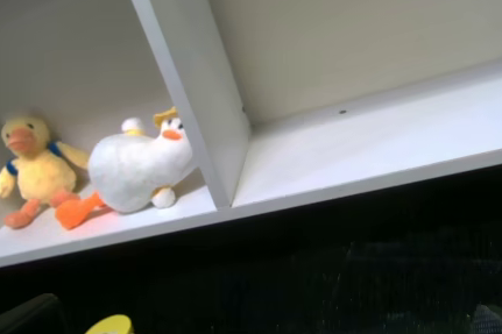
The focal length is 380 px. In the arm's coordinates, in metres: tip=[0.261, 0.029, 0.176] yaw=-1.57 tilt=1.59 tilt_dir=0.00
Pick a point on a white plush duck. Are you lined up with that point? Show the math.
White plush duck: at (140, 163)
Going straight down, the gripper lands: below the picture
Gap right in the picture ~ -0.116 m
Gap up in the picture ~ 0.238 m
Picture right, in the arm's axes = (cos(yaw), sin(yaw)) = (cos(-1.57), sin(-1.57)) = (0.001, -1.000)
Picture up, in the arm's axes = (-sin(yaw), cos(yaw)) = (1.000, 0.001)
Move = gap right * picture right + gap up * picture up = -0.116 * (0.001, -1.000) + 0.238 * (1.000, 0.001) = (0.238, 0.116) m
Target = tip + move = (0.261, 0.029) + (0.238, 0.116) = (0.499, 0.145) m
Distance to move = sqrt(0.238**2 + 0.116**2) = 0.265 m
Lined up (within 0.02 m)? 0.265 >= 0.02, so no
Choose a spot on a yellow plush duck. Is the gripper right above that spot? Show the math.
Yellow plush duck: at (40, 168)
Going straight down, the gripper lands: below the picture
Gap right in the picture ~ -0.271 m
Gap up in the picture ~ 0.328 m
Picture right, in the arm's axes = (cos(yaw), sin(yaw)) = (cos(-1.57), sin(-1.57)) = (0.001, -1.000)
Picture up, in the arm's axes = (-sin(yaw), cos(yaw)) = (1.000, 0.001)
Move = gap right * picture right + gap up * picture up = -0.271 * (0.001, -1.000) + 0.328 * (1.000, 0.001) = (0.328, 0.271) m
Target = tip + move = (0.261, 0.029) + (0.328, 0.271) = (0.589, 0.300) m
Distance to move = sqrt(0.328**2 + 0.271**2) = 0.425 m
Lined up (within 0.02 m)? 0.425 >= 0.02, so no
